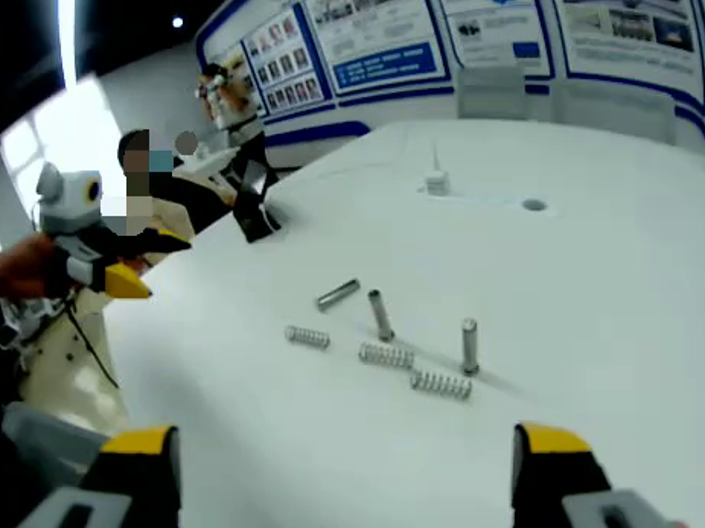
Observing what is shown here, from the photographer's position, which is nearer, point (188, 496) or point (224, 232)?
point (188, 496)

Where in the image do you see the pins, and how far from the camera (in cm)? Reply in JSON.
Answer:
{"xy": [381, 315], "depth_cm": 28.8}

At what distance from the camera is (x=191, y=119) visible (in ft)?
12.416

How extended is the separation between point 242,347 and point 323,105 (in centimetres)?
297.9

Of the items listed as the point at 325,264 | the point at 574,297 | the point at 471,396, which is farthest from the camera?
the point at 325,264

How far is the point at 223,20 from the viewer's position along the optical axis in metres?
2.827

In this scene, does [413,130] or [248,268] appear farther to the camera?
[413,130]

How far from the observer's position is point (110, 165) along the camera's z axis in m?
3.104

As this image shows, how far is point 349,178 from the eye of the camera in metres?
0.725

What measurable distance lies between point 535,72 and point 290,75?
232.9 centimetres

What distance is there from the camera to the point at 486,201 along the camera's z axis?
1.553 feet

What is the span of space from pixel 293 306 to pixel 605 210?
1.559 ft

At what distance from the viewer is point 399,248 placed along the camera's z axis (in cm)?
43.0

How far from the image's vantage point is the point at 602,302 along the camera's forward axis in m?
0.253

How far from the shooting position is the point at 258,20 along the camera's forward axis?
2548 millimetres

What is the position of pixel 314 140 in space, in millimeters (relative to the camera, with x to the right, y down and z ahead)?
(-403, -1326, 3241)

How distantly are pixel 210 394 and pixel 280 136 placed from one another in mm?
3699

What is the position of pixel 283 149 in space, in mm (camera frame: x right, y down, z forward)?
(-826, -1397, 3666)
